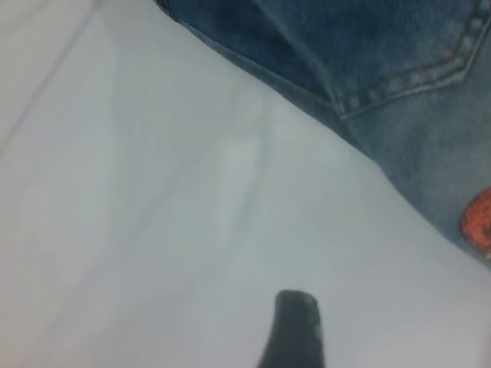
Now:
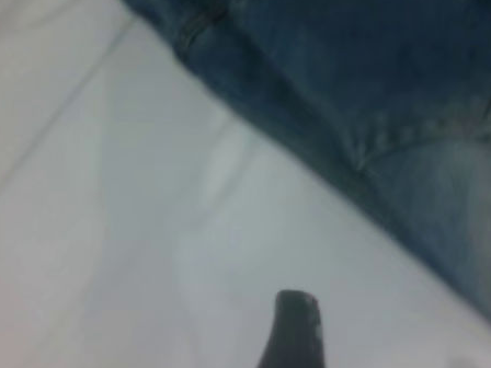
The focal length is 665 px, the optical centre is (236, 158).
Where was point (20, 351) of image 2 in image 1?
[50, 281]
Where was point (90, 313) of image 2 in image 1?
[110, 244]
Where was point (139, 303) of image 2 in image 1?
[154, 233]
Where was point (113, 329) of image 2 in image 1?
[131, 257]
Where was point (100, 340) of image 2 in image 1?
[120, 267]
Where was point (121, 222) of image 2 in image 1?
[134, 160]
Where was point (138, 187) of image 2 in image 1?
[148, 126]
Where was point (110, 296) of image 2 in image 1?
[127, 227]
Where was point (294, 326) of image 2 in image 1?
on the gripper
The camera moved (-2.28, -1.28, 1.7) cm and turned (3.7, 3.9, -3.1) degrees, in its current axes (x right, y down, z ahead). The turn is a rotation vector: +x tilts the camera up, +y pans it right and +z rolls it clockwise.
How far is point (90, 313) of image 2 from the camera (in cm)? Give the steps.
Match in image 1: (110, 244)
Lens distortion: small
With the camera's turn undone = (110, 244) rotated by (-3.7, -3.9, 3.1) degrees = (55, 281)
Disparity in x = 55 − 90 = -35 px
Pixels from centre = 55 − 236 = -181 px
Depth = (focal length × move right − pixels from centre × move ahead) ÷ disparity = (665 × (-2.28) − (-181) × 1.7) ÷ (-35) = (-1516.2 − (-307.7)) ÷ (-35) = -1208.5 ÷ (-35) = 34.5 cm
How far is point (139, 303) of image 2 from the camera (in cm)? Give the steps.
Match in image 1: (154, 233)
Lens distortion: small
With the camera's turn undone = (154, 233) rotated by (-3.7, -3.9, 3.1) degrees = (101, 272)
Disparity in x = 101 − 139 = -38 px
Pixels from centre = 101 − 236 = -135 px
Depth = (focal length × move right − pixels from centre × move ahead) ÷ disparity = (665 × (-2.28) − (-135) × 1.7) ÷ (-38) = (-1516.2 − (-229.5)) ÷ (-38) = -1286.7 ÷ (-38) = 33.9 cm
